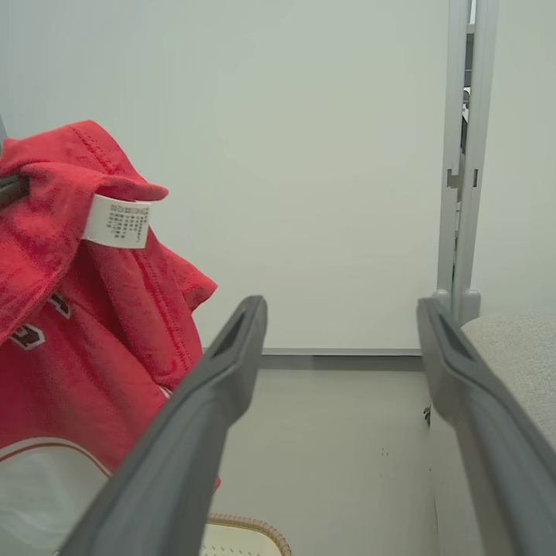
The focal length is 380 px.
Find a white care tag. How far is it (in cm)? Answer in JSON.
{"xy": [119, 221], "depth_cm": 19.5}
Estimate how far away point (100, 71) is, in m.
0.75
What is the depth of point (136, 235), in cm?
20.3
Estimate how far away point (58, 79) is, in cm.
76.0
